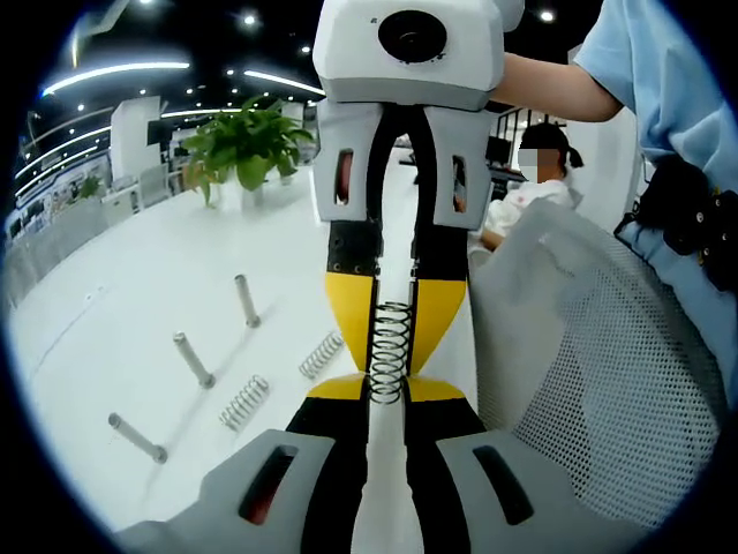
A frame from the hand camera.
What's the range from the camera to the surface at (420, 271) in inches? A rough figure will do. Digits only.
4
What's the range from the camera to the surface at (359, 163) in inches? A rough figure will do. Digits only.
4
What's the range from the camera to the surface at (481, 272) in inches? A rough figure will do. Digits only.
13
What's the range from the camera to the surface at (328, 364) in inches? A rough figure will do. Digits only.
8
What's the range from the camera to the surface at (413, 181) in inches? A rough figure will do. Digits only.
41
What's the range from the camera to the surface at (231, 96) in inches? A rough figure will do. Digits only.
150
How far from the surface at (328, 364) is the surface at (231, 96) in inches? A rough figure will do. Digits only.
253
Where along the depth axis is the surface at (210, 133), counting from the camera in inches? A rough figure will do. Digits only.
18
